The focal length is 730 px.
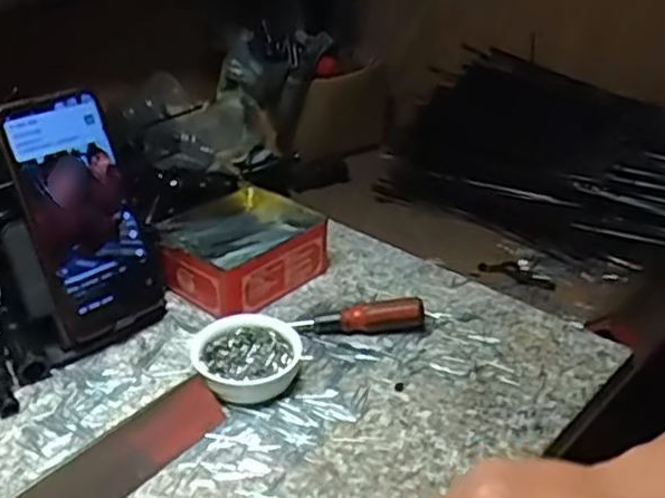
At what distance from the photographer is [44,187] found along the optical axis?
49.8 cm

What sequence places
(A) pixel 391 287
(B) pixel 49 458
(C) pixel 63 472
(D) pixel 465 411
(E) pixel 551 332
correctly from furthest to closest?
(A) pixel 391 287 > (E) pixel 551 332 > (D) pixel 465 411 > (B) pixel 49 458 > (C) pixel 63 472

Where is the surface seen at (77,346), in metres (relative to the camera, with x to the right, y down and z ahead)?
(-0.182, 0.070, 0.517)

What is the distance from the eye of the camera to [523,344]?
21.55 inches

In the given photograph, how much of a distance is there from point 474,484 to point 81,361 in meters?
0.348

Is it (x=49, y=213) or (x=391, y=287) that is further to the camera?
(x=391, y=287)

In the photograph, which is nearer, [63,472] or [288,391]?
[63,472]

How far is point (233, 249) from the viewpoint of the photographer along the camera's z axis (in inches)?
23.65

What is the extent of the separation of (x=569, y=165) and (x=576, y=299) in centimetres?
15.2

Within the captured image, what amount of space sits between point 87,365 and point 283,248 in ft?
0.568

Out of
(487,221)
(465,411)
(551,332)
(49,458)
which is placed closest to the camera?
(49,458)

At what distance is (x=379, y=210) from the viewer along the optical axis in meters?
0.825

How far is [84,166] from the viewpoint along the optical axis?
0.513 m

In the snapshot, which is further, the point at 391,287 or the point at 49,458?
the point at 391,287

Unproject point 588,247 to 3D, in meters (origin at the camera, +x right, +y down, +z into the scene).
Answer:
(0.239, -0.002, 0.697)

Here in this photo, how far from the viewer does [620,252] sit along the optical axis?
26.92 inches

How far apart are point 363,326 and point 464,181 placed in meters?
0.282

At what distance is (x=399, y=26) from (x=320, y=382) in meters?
0.617

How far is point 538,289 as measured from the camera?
660mm

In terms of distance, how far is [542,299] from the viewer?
0.651 meters

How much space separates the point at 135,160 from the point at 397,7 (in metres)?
0.418

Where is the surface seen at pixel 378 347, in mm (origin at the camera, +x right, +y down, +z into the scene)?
(34, 73, 543)

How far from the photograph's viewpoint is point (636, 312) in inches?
23.53
